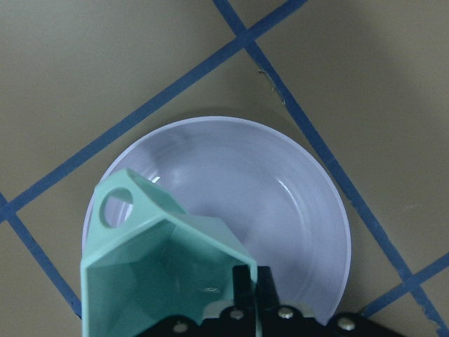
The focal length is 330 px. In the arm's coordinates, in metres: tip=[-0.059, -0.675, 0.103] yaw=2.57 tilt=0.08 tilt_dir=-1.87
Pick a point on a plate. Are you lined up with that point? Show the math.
Plate: at (233, 170)
Where the gripper would land: (245, 236)
Offset right in the image ≈ -0.009 m
Offset up in the image ≈ 0.054 m
Image right, in the arm's axes = (cos(yaw), sin(yaw)) = (cos(2.57), sin(2.57)) = (-0.841, 0.541)
Image up, in the arm's axes = (-sin(yaw), cos(yaw)) = (-0.541, -0.841)
Move = offset right × image right + offset up × image up = -0.009 × (-0.841, 0.541) + 0.054 × (-0.541, -0.841) = (-0.022, -0.050) m
New position = tip + move = (-0.059, -0.675) + (-0.022, -0.050) = (-0.081, -0.725) m
Length of the move = √((-0.022)² + (-0.050)²) = 0.055 m
Lined up (within 0.02 m)? 0.055 ≥ 0.02, so no
